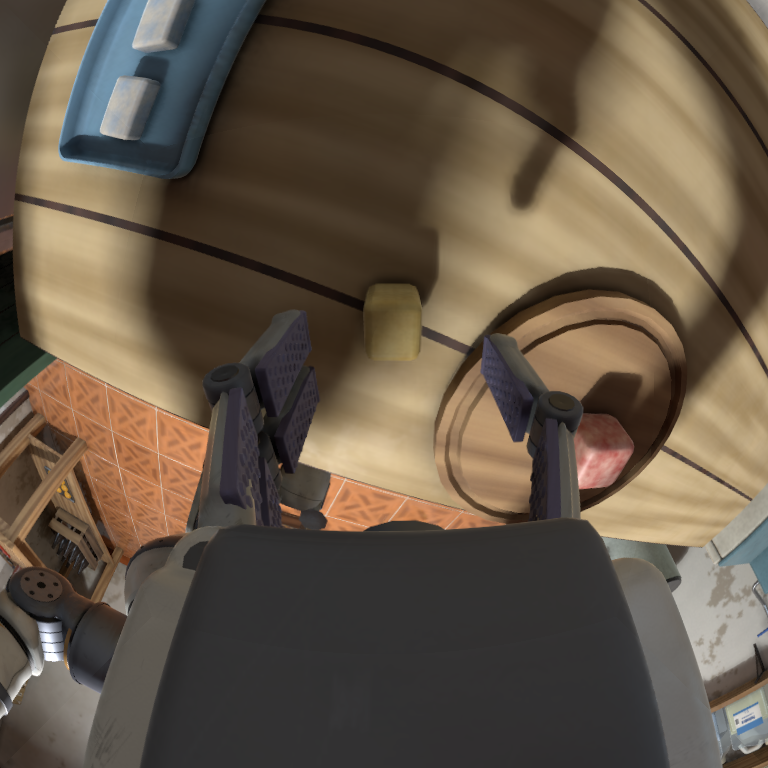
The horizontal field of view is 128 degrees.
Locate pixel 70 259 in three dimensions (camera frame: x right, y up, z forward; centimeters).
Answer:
(-24.7, 9.8, 17.8)

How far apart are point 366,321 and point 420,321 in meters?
0.03

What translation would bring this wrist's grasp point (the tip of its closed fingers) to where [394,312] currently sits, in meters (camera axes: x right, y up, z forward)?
(0.000, 0.031, 0.034)

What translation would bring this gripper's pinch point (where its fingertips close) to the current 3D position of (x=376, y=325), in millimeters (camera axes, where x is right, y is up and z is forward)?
(-9, 25, 38)

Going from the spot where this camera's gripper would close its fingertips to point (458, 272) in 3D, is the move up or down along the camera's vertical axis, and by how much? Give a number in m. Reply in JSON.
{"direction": "up", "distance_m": 0.062}

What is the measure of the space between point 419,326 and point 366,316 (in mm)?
27

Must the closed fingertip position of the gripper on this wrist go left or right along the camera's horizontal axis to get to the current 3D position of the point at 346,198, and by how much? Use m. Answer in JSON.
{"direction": "left", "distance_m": 0.026}

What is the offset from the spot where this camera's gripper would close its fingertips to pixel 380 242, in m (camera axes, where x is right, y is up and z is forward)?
(-0.008, 0.076, 0.052)

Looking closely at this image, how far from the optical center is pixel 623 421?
0.756 ft

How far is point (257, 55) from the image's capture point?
0.394 feet

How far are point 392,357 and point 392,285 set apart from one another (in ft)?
0.14

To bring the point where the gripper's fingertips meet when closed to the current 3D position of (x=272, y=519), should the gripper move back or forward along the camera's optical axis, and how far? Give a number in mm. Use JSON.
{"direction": "back", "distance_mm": 48}

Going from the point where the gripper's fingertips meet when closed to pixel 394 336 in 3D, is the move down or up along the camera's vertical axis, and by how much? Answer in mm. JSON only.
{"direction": "up", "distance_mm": 20}

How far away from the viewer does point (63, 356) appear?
225mm

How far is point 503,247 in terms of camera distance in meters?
0.18

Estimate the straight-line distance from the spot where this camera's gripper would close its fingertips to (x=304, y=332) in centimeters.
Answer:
4.1

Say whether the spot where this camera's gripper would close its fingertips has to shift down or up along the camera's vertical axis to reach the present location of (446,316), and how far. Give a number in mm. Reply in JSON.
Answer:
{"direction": "up", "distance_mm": 38}

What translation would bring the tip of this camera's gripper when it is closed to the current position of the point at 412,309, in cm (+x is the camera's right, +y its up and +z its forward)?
(0.8, 3.2, 3.4)

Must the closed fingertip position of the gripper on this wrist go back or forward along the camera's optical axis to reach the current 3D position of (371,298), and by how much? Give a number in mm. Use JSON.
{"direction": "forward", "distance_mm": 39}

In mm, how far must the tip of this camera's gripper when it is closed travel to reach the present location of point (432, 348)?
94
